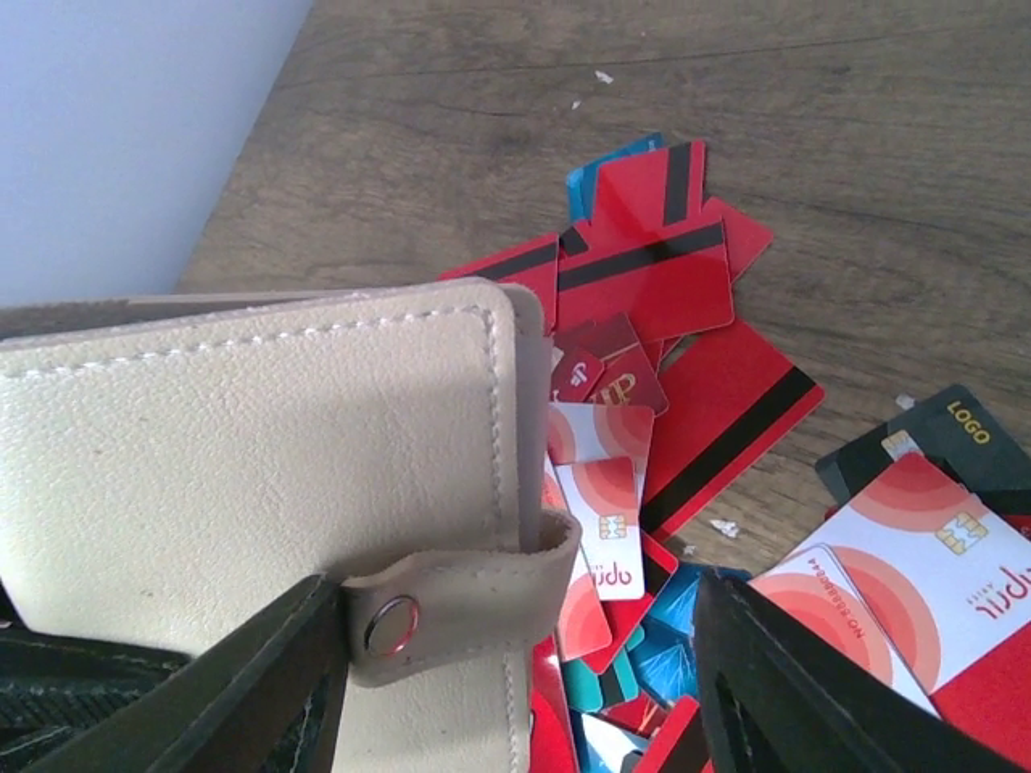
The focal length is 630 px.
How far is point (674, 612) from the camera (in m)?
0.231
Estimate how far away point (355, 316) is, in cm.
7.7
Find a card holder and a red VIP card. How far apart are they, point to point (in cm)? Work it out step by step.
Card holder: at (219, 454), depth ≈ 8.0 cm
Red VIP card: at (738, 395), depth ≈ 24.5 cm
Gap across the image ≈ 12.6 cm
Depth gap = 24.5 - 8.0 = 16.5 cm
Straight-line distance = sqrt(gap across the image^2 + depth gap^2) = sqrt(12.6^2 + 16.5^2) = 20.8 cm
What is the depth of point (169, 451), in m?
0.079
